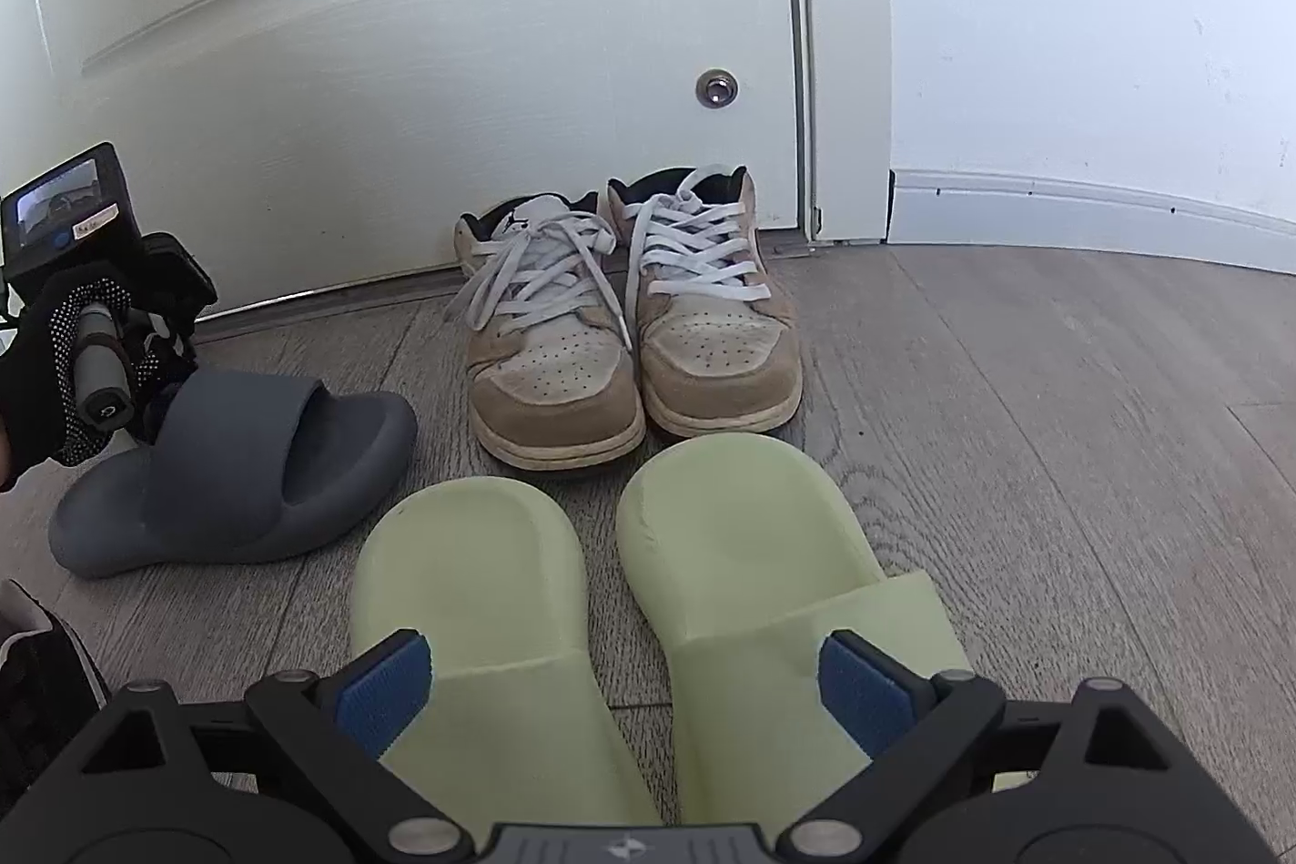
> What's the grasp width for the tan shoe seen at <547, 353>?
9.0 cm
> Distance from camera: which is greater, the baseboard seen at <936, 209> or the tan shoe seen at <547, 353>?
the baseboard
> What's the distance to the pale green slide seen at <471, 563> from the camera position?
27.2 cm
